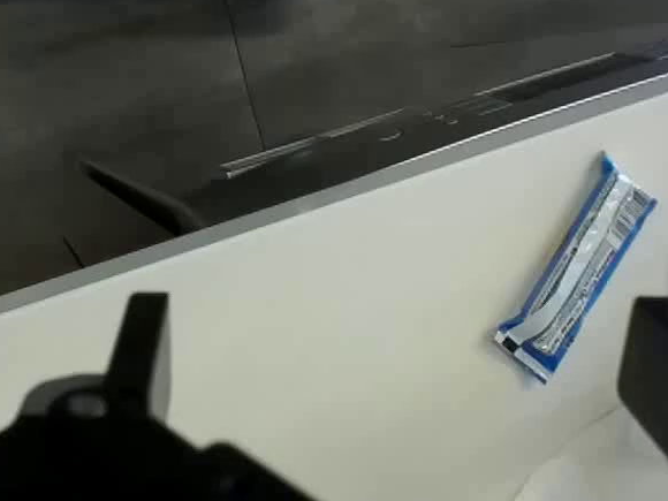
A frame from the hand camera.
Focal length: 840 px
Prompt: Would the wrapped bar at (575, 271) be more than 100 centimeters from the camera in this shot?
A: Yes
B: No
Response: B

Prompt: Would the point at (659, 6) be more than 70 centimeters from the camera in this shot?
A: No
B: Yes
Response: B

Prompt: Would the point at (101, 302) be more than 20 centimeters from the camera in this shot?
A: Yes
B: No
Response: A

Prompt: Would the point at (568, 129) be more than 40 centimeters from the camera in this shot?
A: No
B: Yes
Response: B

Prompt: Would the point at (363, 486) be more than 70 centimeters from the camera in this shot?
A: Yes
B: No
Response: B

Prompt: Would the point at (599, 189) be more than 29 centimeters from the camera in this shot?
A: Yes
B: No
Response: A

Prompt: Which is at a greater distance from the camera, the point at (561, 123) or the point at (349, 33)?
A: the point at (561, 123)
B: the point at (349, 33)
Response: B

